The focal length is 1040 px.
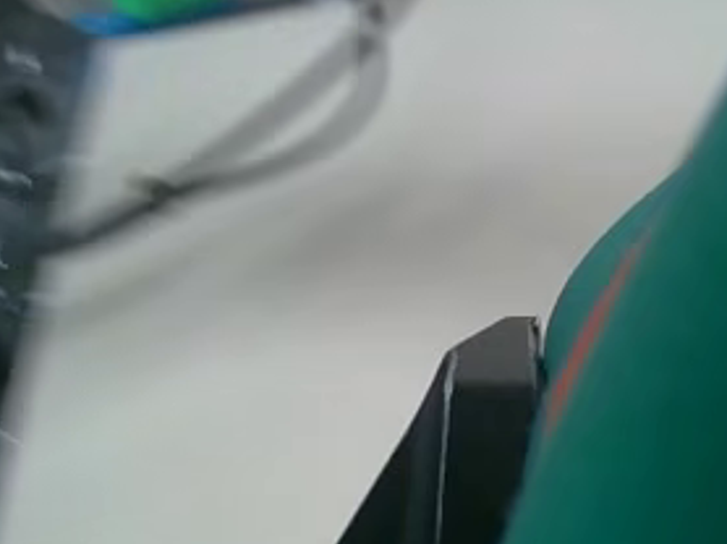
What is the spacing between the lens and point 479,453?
75 millimetres

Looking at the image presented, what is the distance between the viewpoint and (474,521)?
2.84 inches

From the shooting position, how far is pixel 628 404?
0.195ft

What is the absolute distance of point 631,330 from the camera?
0.06m

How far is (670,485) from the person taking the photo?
2.18 inches

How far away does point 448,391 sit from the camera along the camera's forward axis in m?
0.09
